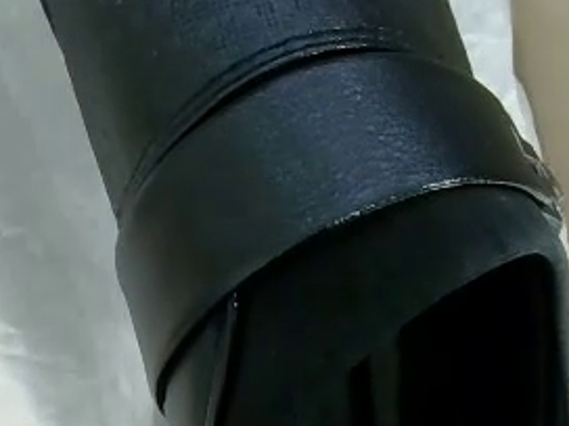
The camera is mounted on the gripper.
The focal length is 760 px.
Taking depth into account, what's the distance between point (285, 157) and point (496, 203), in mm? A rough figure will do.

28 mm

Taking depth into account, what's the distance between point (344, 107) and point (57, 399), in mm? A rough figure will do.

133 mm

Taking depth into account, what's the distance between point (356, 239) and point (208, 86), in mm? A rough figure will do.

30 mm

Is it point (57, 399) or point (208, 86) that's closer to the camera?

Point (208, 86)

